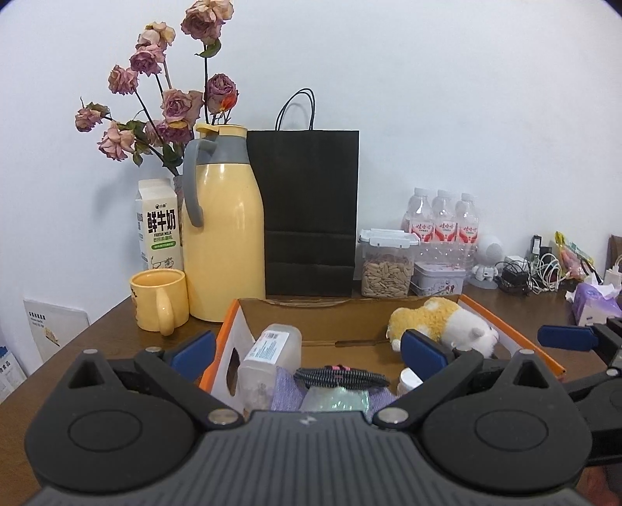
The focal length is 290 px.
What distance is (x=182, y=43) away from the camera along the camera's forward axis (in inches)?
21.17

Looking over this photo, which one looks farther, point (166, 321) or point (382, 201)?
point (382, 201)

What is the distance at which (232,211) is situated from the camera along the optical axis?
416 millimetres

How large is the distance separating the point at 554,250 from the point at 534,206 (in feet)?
0.485

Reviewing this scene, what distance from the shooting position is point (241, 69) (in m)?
0.565

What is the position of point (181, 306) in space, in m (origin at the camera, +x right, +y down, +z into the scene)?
(-0.200, 0.073, 0.420)

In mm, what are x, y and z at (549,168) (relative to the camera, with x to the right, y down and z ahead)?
(713, -271, 606)

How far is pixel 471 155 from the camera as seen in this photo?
61.1 centimetres

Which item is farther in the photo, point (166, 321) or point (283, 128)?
point (283, 128)

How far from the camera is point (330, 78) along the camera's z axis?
1.879 ft

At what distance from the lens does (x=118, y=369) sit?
7.7 centimetres

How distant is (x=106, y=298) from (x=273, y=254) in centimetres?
57.4

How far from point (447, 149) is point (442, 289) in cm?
33.7

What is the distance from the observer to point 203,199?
397mm

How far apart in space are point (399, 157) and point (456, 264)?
28.2cm

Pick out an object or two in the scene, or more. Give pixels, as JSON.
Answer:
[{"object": "clear plastic bottle", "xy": [271, 357]}]

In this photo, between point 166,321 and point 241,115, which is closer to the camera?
point 166,321

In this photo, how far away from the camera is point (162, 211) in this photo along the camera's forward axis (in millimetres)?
489
